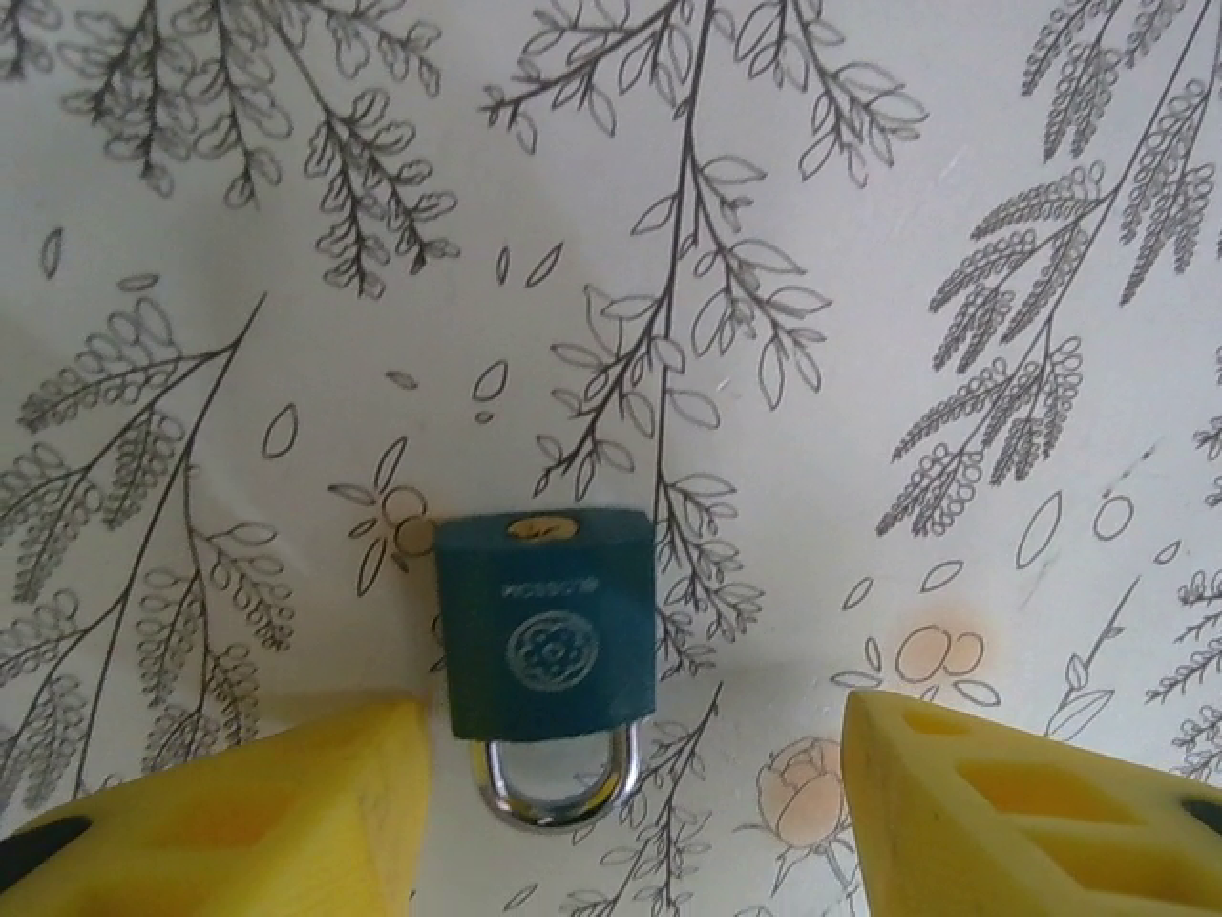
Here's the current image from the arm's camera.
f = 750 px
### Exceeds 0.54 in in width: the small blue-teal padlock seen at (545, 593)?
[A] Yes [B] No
A

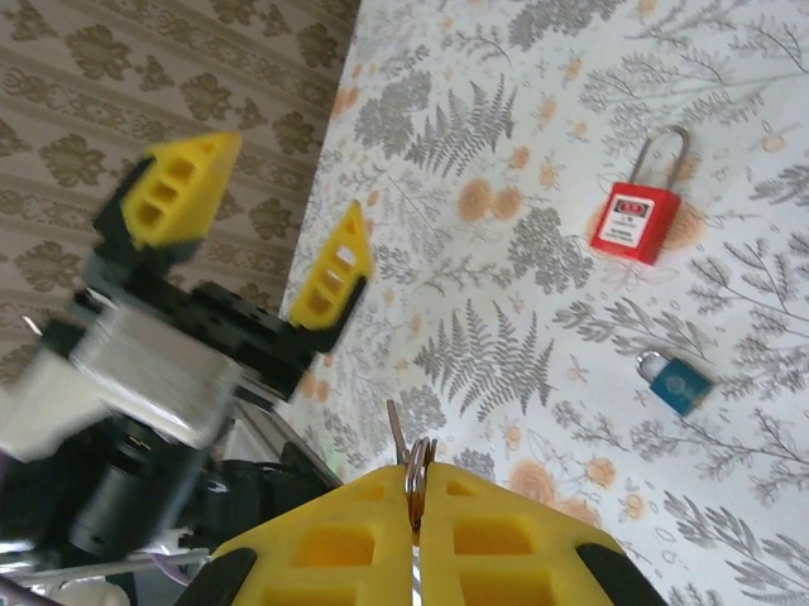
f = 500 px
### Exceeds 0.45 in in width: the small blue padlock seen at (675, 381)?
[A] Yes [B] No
A

